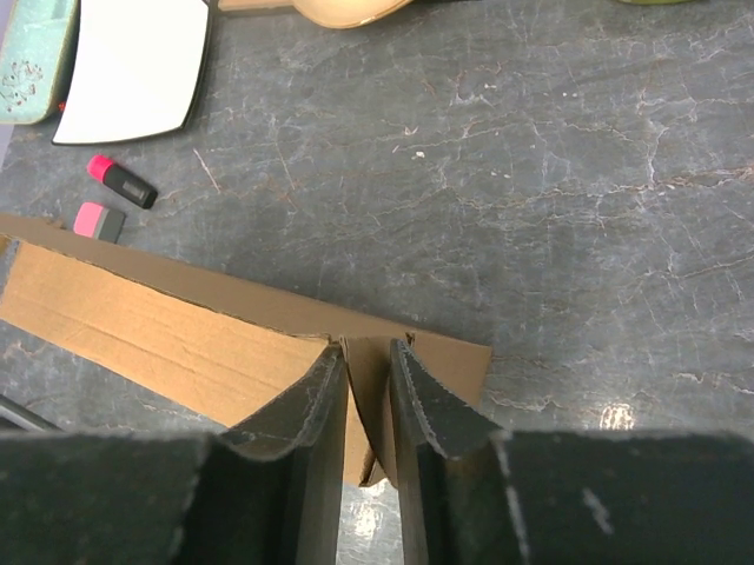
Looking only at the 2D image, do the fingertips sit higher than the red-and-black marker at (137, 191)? no
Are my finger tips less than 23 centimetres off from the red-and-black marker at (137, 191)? no
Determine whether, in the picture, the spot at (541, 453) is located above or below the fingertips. below
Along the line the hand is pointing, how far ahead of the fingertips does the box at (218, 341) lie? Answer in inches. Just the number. 1.4
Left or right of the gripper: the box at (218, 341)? left
